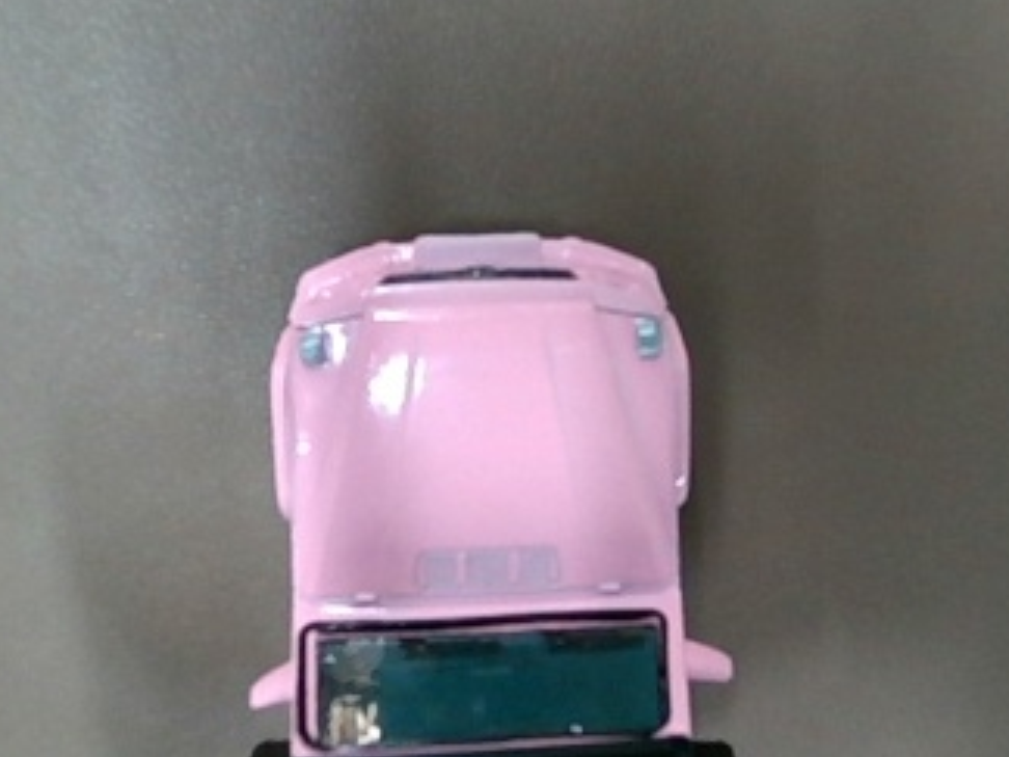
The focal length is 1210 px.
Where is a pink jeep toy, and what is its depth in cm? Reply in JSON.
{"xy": [478, 387], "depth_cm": 13.1}
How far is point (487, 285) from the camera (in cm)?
13.2
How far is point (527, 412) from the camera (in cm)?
13.2
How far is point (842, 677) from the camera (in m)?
0.183
